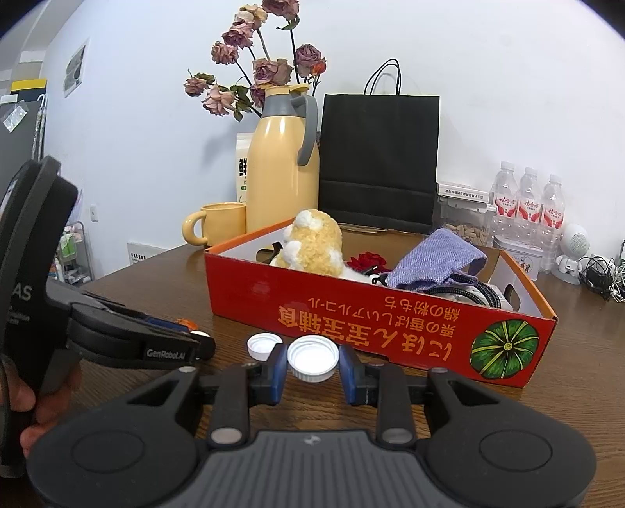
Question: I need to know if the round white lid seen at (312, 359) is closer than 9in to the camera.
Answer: Yes.

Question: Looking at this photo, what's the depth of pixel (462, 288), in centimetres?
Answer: 26.3cm.

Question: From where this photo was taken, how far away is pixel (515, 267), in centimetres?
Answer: 29.2cm.

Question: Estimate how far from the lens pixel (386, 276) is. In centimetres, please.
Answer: 29.3cm.

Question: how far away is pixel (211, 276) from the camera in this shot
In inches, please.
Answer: 11.2in.

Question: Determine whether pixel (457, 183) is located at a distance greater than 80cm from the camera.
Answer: No.

